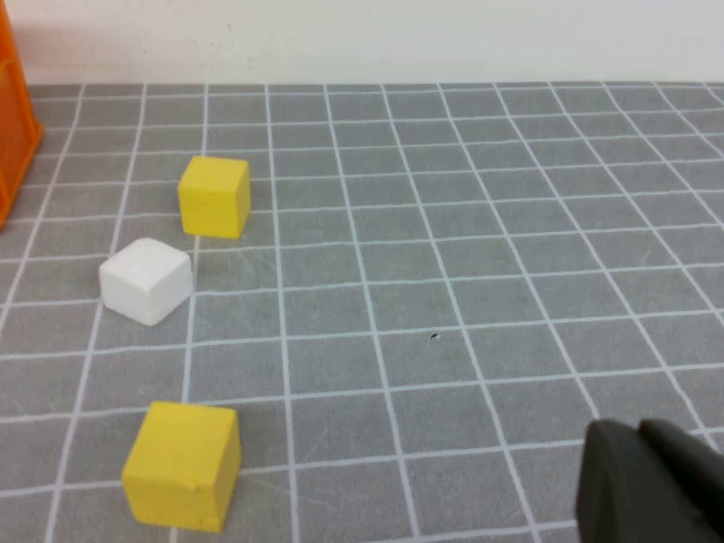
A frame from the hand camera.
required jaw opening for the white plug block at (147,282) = 46 millimetres
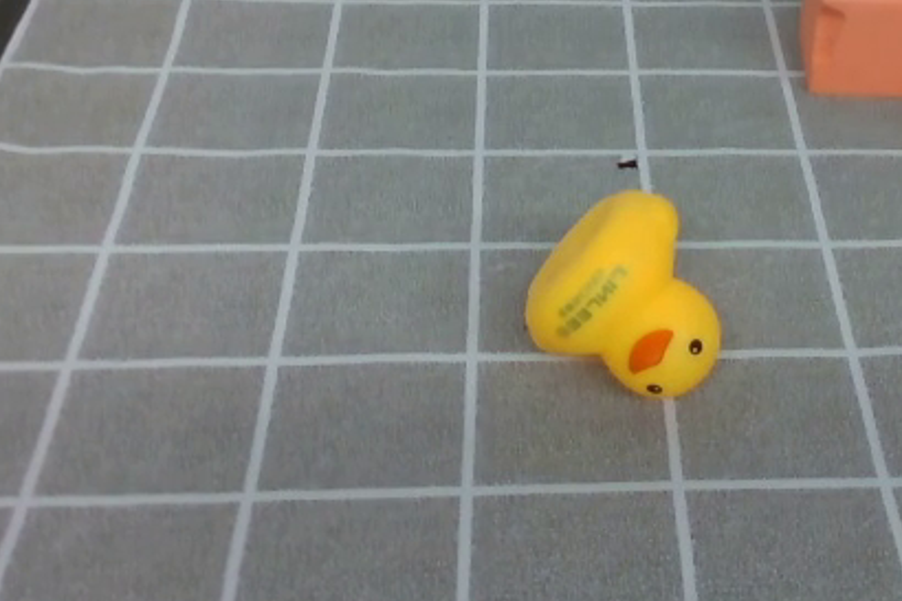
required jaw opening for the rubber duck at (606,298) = 46 millimetres
